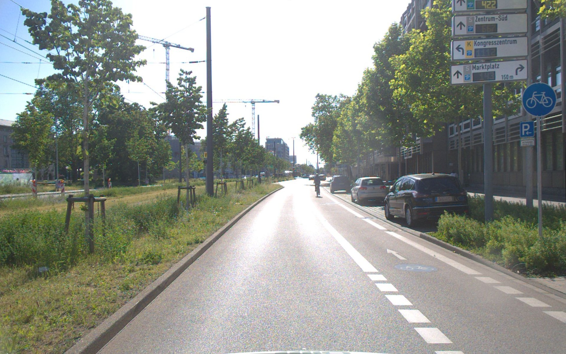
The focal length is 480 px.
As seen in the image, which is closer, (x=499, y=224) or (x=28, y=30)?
(x=28, y=30)

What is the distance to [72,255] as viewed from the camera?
8167 mm

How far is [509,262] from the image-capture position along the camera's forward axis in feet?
28.6

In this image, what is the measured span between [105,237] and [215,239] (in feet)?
9.63

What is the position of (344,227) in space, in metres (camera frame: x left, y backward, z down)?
(-1.85, -15.42, 1.63)

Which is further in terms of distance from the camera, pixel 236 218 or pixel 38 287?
pixel 236 218

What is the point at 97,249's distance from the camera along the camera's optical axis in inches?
350

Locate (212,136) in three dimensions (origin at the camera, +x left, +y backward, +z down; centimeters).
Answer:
(480, -3033, -227)

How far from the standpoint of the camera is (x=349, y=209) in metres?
23.3

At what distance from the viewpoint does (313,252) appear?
999 centimetres

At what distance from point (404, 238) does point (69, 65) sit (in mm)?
8895

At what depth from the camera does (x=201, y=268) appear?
805 cm

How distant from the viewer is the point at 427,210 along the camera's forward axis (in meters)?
14.9

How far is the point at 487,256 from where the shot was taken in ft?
30.7

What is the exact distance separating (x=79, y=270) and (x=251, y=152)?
33.8 metres

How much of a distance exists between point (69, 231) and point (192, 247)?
7.79ft

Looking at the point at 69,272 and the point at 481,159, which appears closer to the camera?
the point at 69,272

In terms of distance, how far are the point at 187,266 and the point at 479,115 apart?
14661 millimetres

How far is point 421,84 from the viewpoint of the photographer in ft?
62.1

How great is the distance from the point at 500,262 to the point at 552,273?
109 cm

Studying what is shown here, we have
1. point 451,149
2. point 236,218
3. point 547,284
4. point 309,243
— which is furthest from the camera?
point 451,149

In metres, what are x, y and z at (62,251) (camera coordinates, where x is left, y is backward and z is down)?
(3.92, -8.31, 1.28)

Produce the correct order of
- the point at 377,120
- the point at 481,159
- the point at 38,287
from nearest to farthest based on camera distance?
the point at 38,287, the point at 377,120, the point at 481,159
